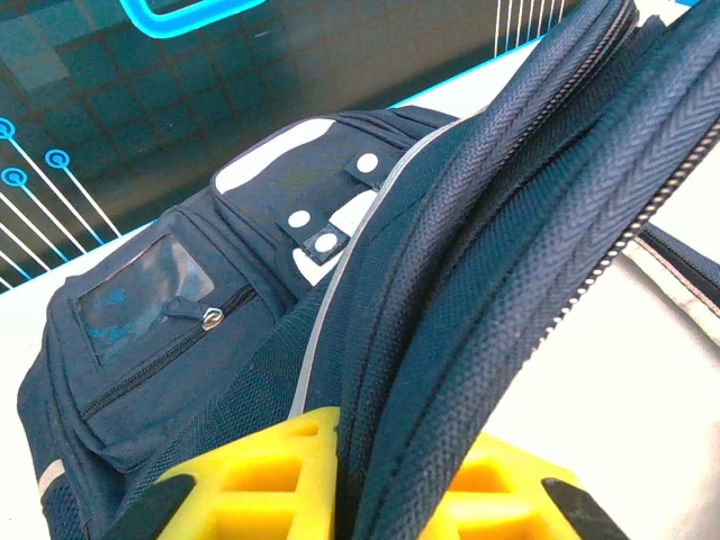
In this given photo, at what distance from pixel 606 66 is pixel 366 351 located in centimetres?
6.0

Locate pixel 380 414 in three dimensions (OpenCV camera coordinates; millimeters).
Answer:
(3, 22, 67)

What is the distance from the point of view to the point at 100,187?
41.3cm

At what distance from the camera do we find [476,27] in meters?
0.526

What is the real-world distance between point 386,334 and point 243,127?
1.417 feet

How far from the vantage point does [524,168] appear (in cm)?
6.8

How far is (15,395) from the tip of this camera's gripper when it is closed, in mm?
363

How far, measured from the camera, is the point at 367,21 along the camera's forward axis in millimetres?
451

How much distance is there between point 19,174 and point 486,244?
44.1 centimetres

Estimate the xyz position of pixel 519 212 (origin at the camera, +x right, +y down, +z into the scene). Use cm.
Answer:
(2.3, -0.8, 6.4)

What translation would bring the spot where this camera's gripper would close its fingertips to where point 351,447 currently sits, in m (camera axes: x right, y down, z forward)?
(-0.003, -0.006, -0.025)

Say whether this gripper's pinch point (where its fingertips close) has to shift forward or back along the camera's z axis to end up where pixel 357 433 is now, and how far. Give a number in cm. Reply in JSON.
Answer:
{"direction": "back", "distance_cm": 2.5}

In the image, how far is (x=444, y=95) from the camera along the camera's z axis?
504 mm

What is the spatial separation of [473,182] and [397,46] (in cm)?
48.0

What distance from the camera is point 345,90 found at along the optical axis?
1.601 ft

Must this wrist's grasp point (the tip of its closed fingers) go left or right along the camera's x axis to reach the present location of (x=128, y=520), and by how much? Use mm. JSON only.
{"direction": "left", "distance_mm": 30}

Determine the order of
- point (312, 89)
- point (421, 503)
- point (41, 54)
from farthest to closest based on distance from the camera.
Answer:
point (312, 89) > point (41, 54) > point (421, 503)

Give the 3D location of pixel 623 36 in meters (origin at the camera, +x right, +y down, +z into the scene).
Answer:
(0.043, -0.038, 0.071)

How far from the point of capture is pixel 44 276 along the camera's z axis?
1.354 ft

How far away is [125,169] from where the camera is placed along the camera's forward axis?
1.364ft

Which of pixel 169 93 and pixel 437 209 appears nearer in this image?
pixel 437 209

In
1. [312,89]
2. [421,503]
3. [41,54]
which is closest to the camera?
[421,503]

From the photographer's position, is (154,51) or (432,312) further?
(154,51)

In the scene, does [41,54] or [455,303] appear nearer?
[455,303]

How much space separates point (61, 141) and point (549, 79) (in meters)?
0.426

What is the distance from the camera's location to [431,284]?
0.071 metres
